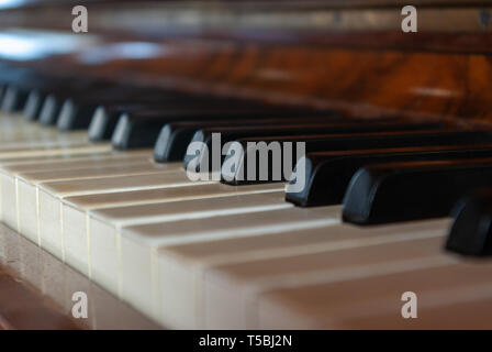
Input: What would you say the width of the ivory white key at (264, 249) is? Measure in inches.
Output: 0.8 in
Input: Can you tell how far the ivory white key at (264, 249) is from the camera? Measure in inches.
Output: 11.8 in
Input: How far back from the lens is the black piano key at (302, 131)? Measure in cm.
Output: 41.8 cm
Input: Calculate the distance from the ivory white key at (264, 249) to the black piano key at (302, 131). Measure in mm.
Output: 123 mm
